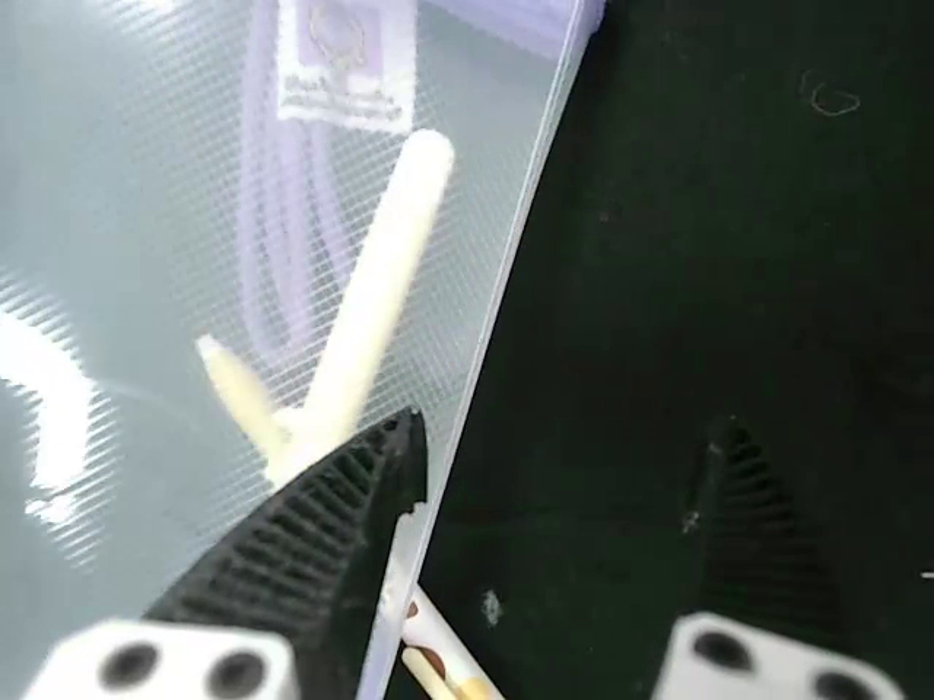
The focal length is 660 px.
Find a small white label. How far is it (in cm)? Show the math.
Pixel: (345, 50)
Edges: (279, 67), (415, 67)
Size in the image = 415 - 279 = 136 px
True size ~ 2.9 cm
Depth = focal length * true size / size in the image = 660 * 2.9 / 136 = 14.1 cm
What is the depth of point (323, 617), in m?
0.084
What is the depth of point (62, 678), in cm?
7.3
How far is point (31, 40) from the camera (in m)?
0.144
